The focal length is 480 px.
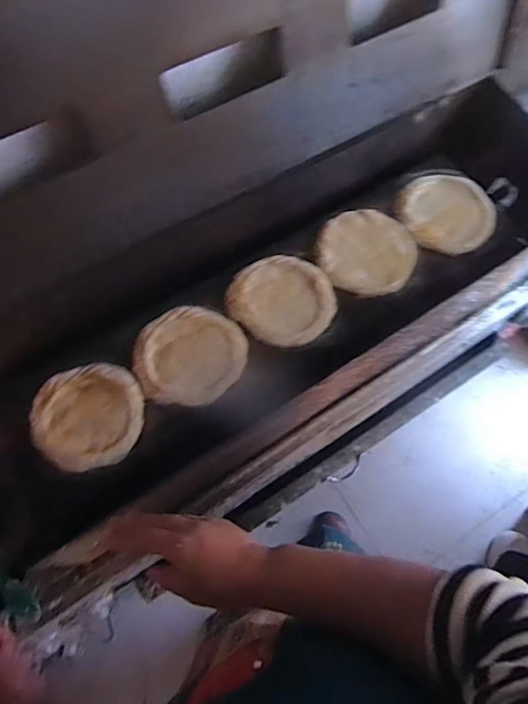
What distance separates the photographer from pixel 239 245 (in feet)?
2.359

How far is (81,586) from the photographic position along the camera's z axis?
0.643 meters

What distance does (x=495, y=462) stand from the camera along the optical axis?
1.394 m

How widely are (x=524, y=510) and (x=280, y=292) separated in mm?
1100

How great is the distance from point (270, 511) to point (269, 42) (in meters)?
0.663

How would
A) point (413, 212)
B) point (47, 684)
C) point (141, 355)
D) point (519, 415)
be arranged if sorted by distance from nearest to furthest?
point (141, 355)
point (413, 212)
point (47, 684)
point (519, 415)

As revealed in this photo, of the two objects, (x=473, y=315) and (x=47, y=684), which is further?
(x=47, y=684)

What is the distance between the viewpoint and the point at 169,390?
613mm

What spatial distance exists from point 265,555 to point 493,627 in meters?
0.181

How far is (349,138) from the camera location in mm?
689

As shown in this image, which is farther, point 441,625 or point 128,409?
point 128,409

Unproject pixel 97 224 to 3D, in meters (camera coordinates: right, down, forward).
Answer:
(-0.204, -0.156, 0.588)

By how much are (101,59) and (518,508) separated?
56.28 inches

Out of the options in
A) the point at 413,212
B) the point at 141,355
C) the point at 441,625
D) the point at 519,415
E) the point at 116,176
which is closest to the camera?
the point at 441,625

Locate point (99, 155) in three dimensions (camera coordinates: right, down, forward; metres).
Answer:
(-0.184, -0.220, 0.540)

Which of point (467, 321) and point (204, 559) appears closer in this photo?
point (204, 559)

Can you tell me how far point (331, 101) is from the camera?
25.02 inches

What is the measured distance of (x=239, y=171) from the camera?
0.647m

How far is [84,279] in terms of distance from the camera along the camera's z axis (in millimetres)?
617

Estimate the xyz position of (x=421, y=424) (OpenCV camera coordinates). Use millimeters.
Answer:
(469, 217, 1436)

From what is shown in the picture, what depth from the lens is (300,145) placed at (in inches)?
26.10

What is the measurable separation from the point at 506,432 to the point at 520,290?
0.732 m

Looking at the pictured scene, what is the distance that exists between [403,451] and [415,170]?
0.853 m
